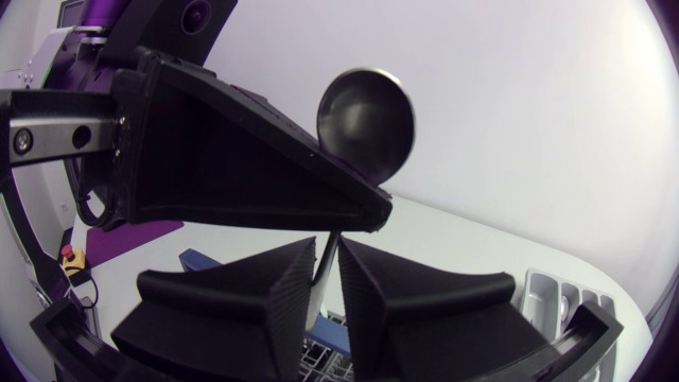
- Please report the distance between the lens and the point at column 241, row 184.
- 2.8 inches
- If I drew a straight line from the point at column 248, row 177 to the point at column 429, row 37, how long would it be?
- 27.1 inches
- i need the depth for the point at column 248, row 177
- 2.8 inches
- Is the distance from the camera to the point at column 357, row 11 smaller than the distance from the camera to the point at column 172, row 245?
- no
- Figure out whether the point at column 202, row 150 or the point at column 429, row 37 is nearer the camera.
- the point at column 202, row 150
- How far off is the point at column 422, row 20 from whoever took this picture?
- 21.2 inches
